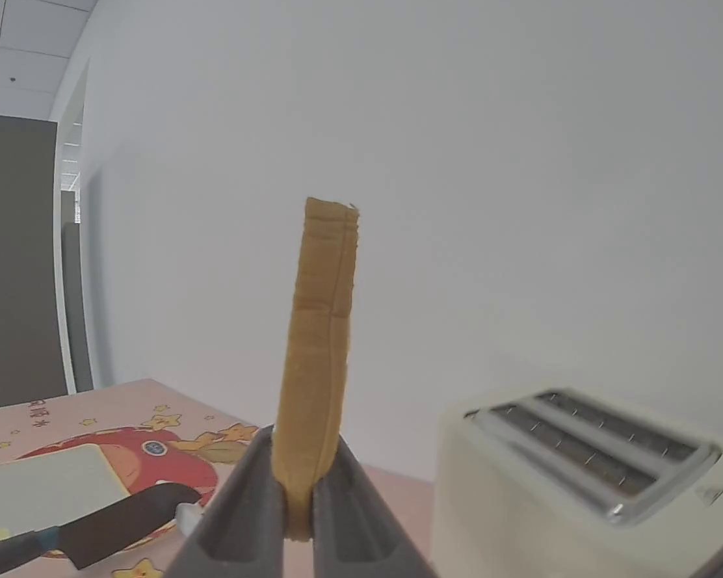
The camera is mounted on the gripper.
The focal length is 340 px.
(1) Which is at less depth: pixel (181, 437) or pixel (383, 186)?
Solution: pixel (383, 186)
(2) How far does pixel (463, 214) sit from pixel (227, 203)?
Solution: 432 millimeters
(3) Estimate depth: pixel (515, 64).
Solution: 305 millimeters
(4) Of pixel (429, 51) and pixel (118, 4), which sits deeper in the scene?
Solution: pixel (118, 4)
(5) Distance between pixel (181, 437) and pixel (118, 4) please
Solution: 1935 millimeters
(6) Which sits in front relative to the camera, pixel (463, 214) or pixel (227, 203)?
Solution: pixel (463, 214)
